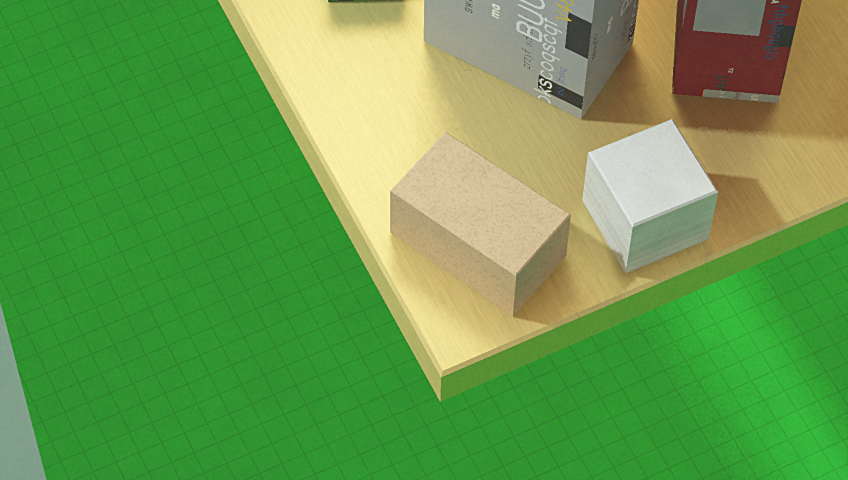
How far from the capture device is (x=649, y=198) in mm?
1276

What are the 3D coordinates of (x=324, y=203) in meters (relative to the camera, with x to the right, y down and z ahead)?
(-0.086, -0.032, 2.278)

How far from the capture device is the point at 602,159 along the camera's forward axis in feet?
4.221

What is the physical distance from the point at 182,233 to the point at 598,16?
102.3 cm

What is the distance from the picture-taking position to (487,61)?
1.360m

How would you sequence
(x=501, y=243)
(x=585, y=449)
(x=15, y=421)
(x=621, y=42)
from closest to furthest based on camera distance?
(x=15, y=421) < (x=501, y=243) < (x=621, y=42) < (x=585, y=449)

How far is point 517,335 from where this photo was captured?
1.290 m

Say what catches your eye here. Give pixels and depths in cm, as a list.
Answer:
- box [479,223]: 127.4 cm

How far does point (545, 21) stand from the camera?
1.302 meters

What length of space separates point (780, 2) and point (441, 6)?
0.175 metres

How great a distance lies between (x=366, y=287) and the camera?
2.236 meters

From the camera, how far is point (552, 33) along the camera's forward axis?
51.44 inches

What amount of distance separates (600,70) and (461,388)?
18.0 cm

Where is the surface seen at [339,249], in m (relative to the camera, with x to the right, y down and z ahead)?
(-0.073, 0.008, 2.255)

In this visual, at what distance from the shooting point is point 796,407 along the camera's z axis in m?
2.182

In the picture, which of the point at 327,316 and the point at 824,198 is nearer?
the point at 824,198

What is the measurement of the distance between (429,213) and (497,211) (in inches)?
1.30
